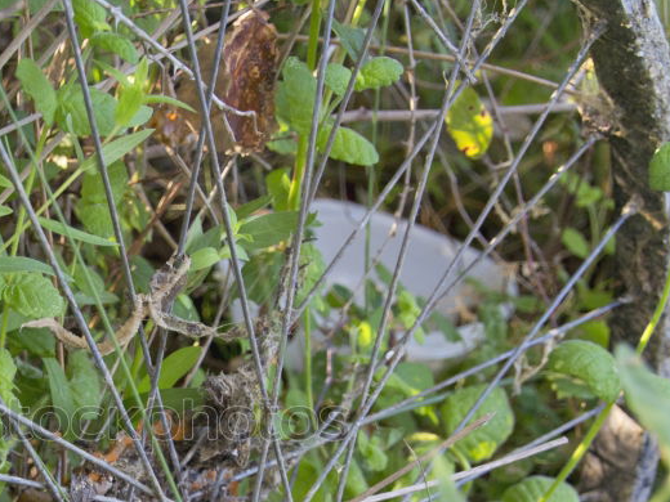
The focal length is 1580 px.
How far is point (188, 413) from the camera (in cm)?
58.0
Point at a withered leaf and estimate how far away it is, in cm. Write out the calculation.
Position in the image: (229, 89)
Endpoints: (177, 147), (272, 25)
Apparent span = √((272 − 177)² + (147 − 25)²) = 155 px
Physical span ≈ 5.8 cm
Depth = focal length × physical span / apparent span = 1580 × 5.8 / 155 = 59.1 cm
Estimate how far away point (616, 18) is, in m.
0.58
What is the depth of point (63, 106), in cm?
49.6
